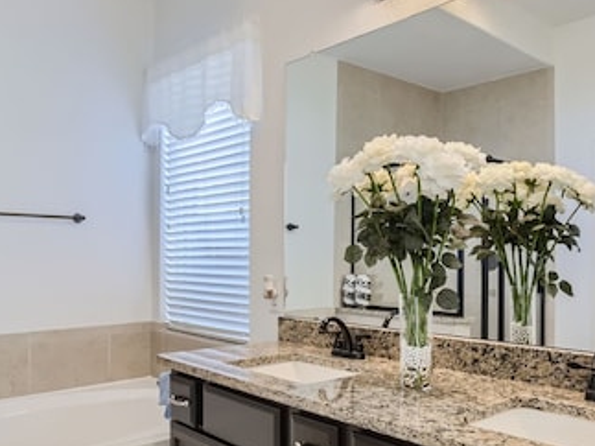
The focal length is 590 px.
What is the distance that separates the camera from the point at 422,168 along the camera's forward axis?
4.95 feet

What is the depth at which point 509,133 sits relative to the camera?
5.71 feet

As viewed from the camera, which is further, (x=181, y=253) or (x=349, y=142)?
(x=181, y=253)

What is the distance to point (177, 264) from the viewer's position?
3.30 meters

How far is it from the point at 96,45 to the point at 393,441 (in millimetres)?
2786

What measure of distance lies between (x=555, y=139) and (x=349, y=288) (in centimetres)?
91

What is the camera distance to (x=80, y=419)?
2957 mm

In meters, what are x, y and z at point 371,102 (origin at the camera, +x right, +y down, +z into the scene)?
(0.27, -0.44, 2.18)

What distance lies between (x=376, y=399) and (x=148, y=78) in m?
2.51

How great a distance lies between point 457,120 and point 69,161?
2.14m

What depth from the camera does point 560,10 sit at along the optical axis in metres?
1.64

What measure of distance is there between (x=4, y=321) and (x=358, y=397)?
215 centimetres

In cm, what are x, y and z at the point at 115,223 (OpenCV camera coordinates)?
(-99, 1, 332)

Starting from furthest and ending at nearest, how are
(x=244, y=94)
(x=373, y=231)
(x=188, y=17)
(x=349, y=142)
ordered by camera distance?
1. (x=188, y=17)
2. (x=244, y=94)
3. (x=349, y=142)
4. (x=373, y=231)

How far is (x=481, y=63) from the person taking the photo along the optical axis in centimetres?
182

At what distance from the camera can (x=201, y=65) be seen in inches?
116

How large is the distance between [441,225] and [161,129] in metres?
2.16

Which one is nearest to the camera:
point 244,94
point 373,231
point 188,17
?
point 373,231

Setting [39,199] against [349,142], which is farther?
[39,199]

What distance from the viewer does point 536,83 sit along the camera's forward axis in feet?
5.55

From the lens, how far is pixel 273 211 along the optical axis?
260cm

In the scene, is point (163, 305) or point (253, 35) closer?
point (253, 35)

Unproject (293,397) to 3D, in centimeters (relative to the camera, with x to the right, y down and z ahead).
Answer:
(-1, 44, 149)
